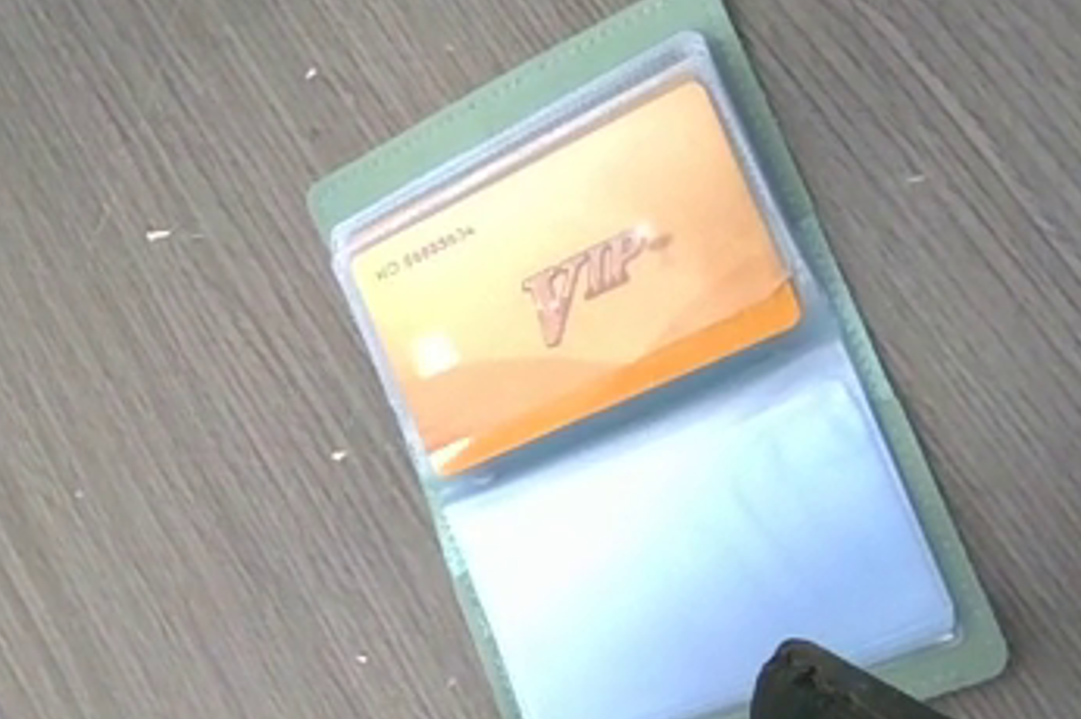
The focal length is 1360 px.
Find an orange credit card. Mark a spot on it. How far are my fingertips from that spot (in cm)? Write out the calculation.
Where the fingertips would meet: pixel (350, 669), depth ≈ 14.9 cm
Orange credit card: pixel (573, 282), depth ≈ 28.5 cm
Ahead = object depth − fingertip depth = 28.5 − 14.9 = 13.6 cm
Right of the fingertips ≈ 4.4 cm
Down from the fingertips ≈ -6.5 cm
Total distance = √(ahead² + right² + down²) = √(13.6² + 4.4² + (-6.5)²) = 15.7 cm
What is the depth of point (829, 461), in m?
0.27
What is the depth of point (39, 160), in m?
0.37
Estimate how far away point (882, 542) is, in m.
0.27
